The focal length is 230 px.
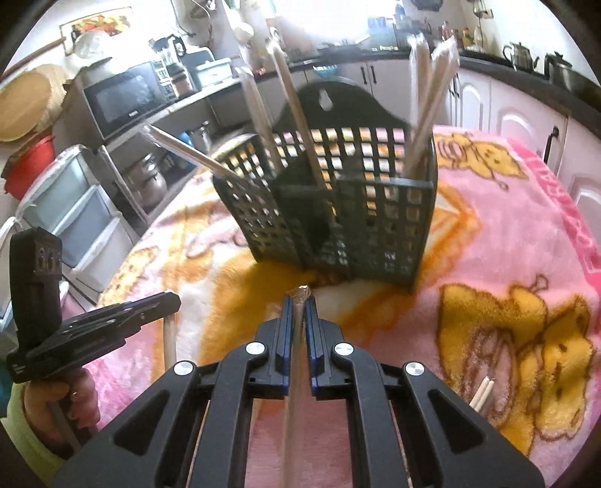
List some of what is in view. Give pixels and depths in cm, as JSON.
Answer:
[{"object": "microwave", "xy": [128, 98], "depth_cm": 60.0}]

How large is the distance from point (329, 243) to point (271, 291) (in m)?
0.076

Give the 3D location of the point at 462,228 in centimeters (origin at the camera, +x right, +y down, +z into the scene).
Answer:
(18.2, -2.1, 20.7)

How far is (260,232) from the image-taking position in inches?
8.76

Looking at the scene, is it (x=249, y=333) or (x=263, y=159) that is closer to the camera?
(x=249, y=333)

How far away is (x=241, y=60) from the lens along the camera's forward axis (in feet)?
4.376

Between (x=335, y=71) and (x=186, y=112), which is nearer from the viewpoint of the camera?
(x=335, y=71)

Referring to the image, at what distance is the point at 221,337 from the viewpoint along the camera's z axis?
19.9 cm

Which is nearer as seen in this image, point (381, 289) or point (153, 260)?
point (381, 289)

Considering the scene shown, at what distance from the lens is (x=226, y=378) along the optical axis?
62 millimetres

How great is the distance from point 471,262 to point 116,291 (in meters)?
0.495

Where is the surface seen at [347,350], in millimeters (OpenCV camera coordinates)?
(18, 37, 76)

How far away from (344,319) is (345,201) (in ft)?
0.318

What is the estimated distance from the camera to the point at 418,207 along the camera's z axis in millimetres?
124

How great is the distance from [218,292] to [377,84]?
151.7cm

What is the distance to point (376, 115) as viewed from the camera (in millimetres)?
156

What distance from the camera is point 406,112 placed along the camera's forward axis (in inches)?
47.69

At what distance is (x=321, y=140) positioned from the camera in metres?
0.195
